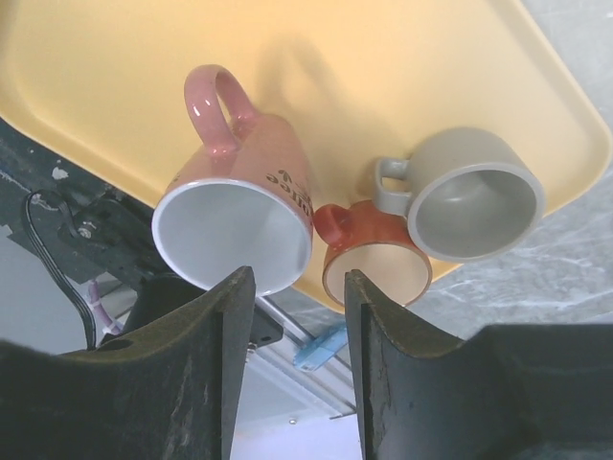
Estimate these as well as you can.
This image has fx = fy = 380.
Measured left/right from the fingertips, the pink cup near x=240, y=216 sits 3.4cm left.
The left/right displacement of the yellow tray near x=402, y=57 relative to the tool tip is 4.8cm right.
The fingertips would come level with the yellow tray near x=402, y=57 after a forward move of 10.6cm.
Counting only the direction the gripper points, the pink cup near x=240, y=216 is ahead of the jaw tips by 4.4cm.
